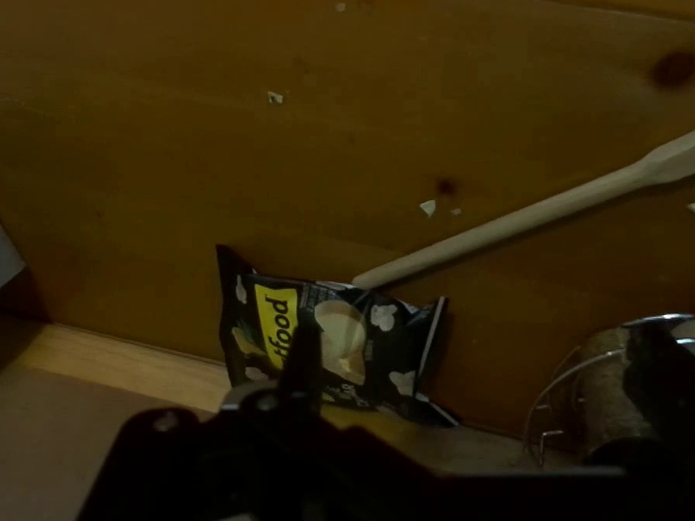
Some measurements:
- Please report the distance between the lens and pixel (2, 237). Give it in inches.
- 17.0 inches
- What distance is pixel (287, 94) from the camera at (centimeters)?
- 30.5 centimeters
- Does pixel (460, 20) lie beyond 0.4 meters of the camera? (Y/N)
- N
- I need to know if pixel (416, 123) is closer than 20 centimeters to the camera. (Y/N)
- N
